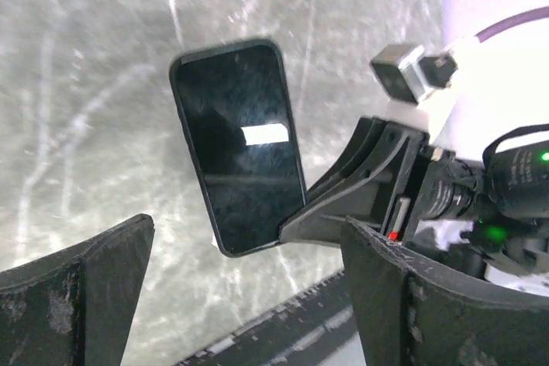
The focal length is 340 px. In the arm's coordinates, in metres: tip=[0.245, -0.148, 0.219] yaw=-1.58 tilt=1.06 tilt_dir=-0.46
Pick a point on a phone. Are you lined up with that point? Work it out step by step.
Phone: at (229, 81)
Where the gripper would land if it went straight down: (114, 200)
Gap right in the image ≈ 0.028 m
Gap up in the image ≈ 0.082 m
Image right, in the arm's axes = (cos(yaw), sin(yaw)) = (cos(-1.58), sin(-1.58)) = (-0.009, -1.000)
Image up, in the arm's axes = (-sin(yaw), cos(yaw)) = (1.000, -0.009)
Move = gap right * image right + gap up * image up = 0.028 * (-0.009, -1.000) + 0.082 * (1.000, -0.009) = (0.082, -0.029) m
New position = tip + move = (0.245, -0.148) + (0.082, -0.029) = (0.327, -0.177) m
Length of the move = sqrt(0.082^2 + (-0.029)^2) = 0.087 m
Lined up (within 0.02 m)? 0.087 >= 0.02, so no
